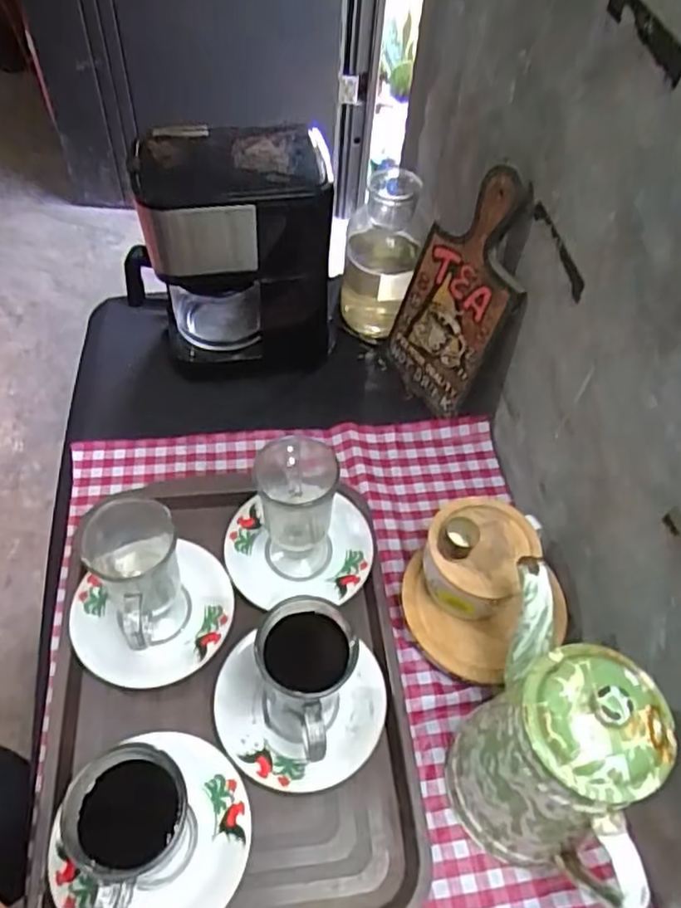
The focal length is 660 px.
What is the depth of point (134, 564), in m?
0.539
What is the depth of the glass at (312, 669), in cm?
52.5
